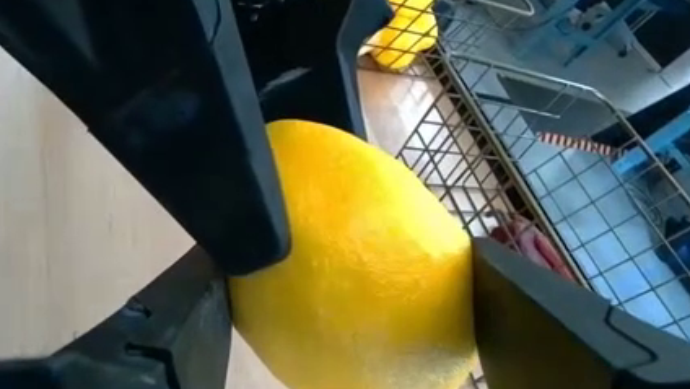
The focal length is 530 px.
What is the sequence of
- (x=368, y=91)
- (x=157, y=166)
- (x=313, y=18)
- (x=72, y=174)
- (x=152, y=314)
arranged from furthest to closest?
(x=368, y=91), (x=72, y=174), (x=313, y=18), (x=157, y=166), (x=152, y=314)

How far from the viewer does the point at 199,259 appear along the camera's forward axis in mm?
94

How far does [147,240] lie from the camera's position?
1.015 ft

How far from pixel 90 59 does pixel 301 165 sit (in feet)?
0.141

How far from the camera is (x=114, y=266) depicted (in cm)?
28.8

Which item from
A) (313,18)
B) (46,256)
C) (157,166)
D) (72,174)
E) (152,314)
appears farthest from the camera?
(72,174)

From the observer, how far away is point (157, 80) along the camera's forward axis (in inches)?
3.53

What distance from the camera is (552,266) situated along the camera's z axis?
470 millimetres

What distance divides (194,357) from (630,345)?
0.185 ft

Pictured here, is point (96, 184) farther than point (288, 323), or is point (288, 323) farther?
point (96, 184)

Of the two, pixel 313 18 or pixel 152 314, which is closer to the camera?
pixel 152 314

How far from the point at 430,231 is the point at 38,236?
254 millimetres

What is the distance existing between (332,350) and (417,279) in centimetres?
1.9

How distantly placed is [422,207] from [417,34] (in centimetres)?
51.3

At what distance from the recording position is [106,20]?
89mm

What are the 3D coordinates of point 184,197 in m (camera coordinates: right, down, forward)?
(-0.029, 0.001, 0.092)

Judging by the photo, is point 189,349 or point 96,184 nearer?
point 189,349

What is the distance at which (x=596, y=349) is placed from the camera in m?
0.068

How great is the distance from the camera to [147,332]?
0.066 m

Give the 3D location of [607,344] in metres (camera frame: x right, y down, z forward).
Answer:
(0.032, 0.018, 0.068)

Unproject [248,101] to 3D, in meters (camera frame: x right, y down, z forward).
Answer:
(-0.017, -0.016, 0.089)

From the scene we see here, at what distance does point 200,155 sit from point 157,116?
0.036ft

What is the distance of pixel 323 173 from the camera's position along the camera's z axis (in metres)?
0.099
